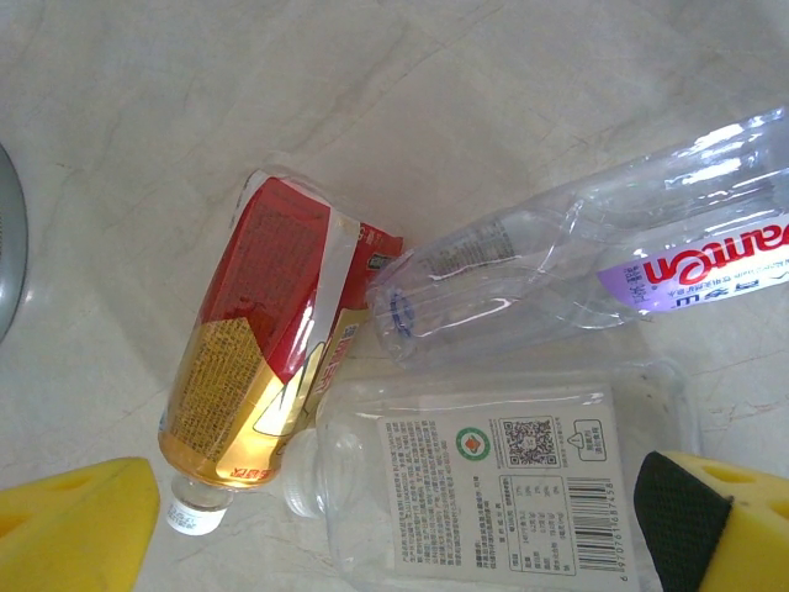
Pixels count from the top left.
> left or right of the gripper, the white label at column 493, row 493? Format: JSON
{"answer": "right"}
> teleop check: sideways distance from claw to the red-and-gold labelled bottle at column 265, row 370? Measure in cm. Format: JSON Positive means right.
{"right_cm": -5.3}
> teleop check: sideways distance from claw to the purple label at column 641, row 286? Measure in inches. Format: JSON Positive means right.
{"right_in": 3.1}
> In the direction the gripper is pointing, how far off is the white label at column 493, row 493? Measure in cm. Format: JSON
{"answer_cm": 5.4}
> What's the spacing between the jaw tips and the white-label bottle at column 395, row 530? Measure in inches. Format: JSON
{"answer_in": 4.2}
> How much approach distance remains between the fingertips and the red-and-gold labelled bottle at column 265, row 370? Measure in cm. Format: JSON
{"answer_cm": 9.9}
